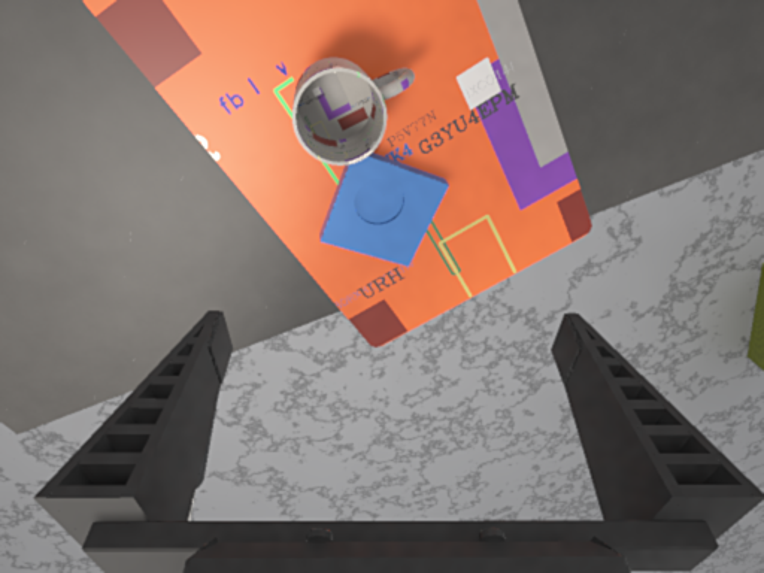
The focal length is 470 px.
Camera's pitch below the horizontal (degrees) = 55 deg
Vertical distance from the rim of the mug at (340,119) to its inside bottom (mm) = 55 millimetres
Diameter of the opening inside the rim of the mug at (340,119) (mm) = 67 millimetres
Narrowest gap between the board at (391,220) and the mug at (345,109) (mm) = 6 millimetres
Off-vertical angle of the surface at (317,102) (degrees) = 90 deg
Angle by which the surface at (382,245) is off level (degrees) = 0 deg
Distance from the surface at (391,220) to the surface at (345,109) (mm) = 110 millimetres
